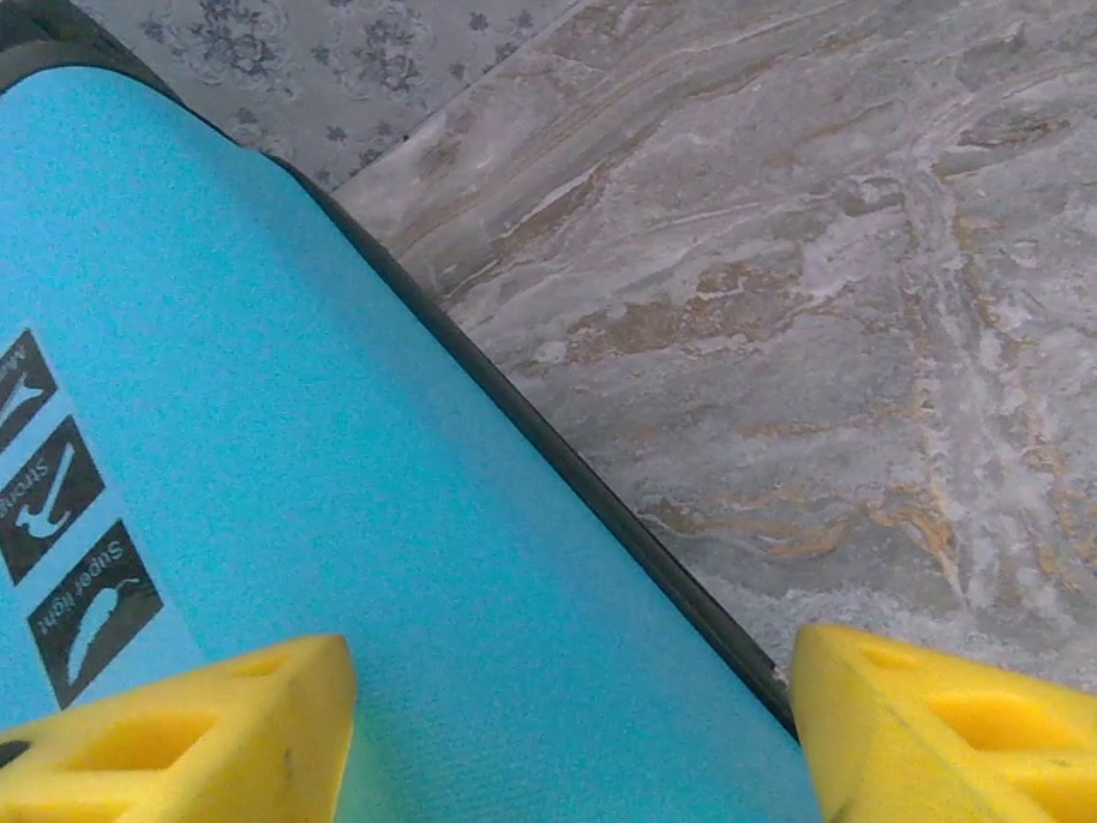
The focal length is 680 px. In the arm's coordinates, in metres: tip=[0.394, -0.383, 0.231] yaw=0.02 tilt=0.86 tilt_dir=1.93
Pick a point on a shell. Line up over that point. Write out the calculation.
Shell: pixel (343, 446)
Spot straight below the gripper: (598, 665)
Offset right in the image ≈ -0.046 m
Offset up in the image ≈ 0.038 m
Image right, in the arm's axes = (cos(yaw), sin(yaw)) = (cos(0.02), sin(0.02)) = (1.000, 0.020)
Image up, in the arm's axes = (-sin(yaw), cos(yaw)) = (-0.020, 1.000)
Move = offset right * image right + offset up * image up = -0.046 * (1.000, 0.020) + 0.038 * (-0.020, 1.000) = (-0.047, 0.037) m
Target = tip + move = (0.394, -0.383) + (-0.047, 0.037) = (0.347, -0.346) m
Distance to move = sqrt((-0.047)^2 + 0.037^2) = 0.060 m
Already lined up (within 0.02 m)? 0.060 >= 0.02, so no
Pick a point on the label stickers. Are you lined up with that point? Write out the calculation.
Label stickers: pixel (69, 549)
Spot straight below the gripper: (598, 665)
Offset right in the image ≈ -0.102 m
Offset up in the image ≈ 0.020 m
Image right, in the arm's axes = (cos(yaw), sin(yaw)) = (cos(0.02), sin(0.02)) = (1.000, 0.020)
Image up, in the arm's axes = (-sin(yaw), cos(yaw)) = (-0.020, 1.000)
Move = offset right * image right + offset up * image up = -0.102 * (1.000, 0.020) + 0.020 * (-0.020, 1.000) = (-0.102, 0.018) m
Target = tip + move = (0.394, -0.383) + (-0.102, 0.018) = (0.292, -0.365) m
Distance to move = sqrt((-0.102)^2 + 0.018^2) = 0.104 m
Lined up (within 0.02 m)? 0.104 >= 0.02, so no
